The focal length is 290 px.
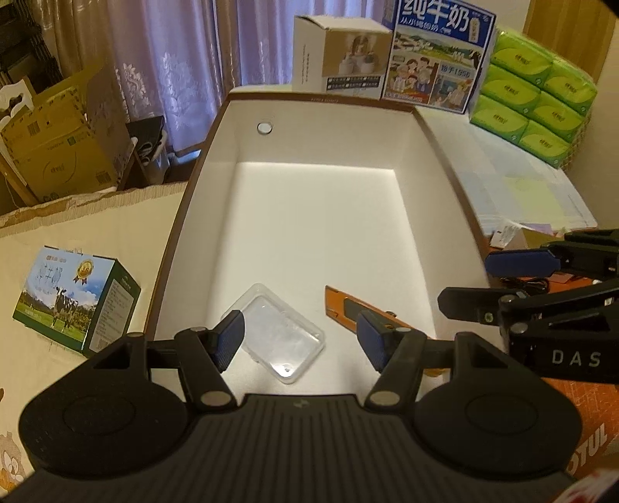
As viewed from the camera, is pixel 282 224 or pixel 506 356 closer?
pixel 506 356

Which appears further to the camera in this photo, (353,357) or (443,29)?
(443,29)

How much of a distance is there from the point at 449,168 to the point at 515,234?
0.519 ft

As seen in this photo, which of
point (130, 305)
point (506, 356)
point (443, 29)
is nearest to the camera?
point (506, 356)

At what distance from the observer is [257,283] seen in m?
0.303

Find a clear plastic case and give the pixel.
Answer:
(277,337)

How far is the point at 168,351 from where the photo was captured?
88 mm

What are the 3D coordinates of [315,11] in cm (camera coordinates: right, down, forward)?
(6.4, -109.1, 101.1)

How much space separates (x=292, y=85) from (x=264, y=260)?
1.356ft

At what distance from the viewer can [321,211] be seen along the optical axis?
365mm

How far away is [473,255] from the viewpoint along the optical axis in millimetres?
214

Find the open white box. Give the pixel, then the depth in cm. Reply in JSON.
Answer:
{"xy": [271, 155], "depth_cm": 40.4}

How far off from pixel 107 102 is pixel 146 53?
550 mm

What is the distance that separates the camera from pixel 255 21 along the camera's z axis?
1.031 m

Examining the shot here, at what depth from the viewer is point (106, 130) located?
0.766 metres

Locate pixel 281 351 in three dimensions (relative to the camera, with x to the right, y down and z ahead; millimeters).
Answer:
(-19, 99, 260)

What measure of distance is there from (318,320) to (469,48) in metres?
0.615

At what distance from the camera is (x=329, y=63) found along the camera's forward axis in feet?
1.311

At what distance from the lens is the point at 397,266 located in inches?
12.60
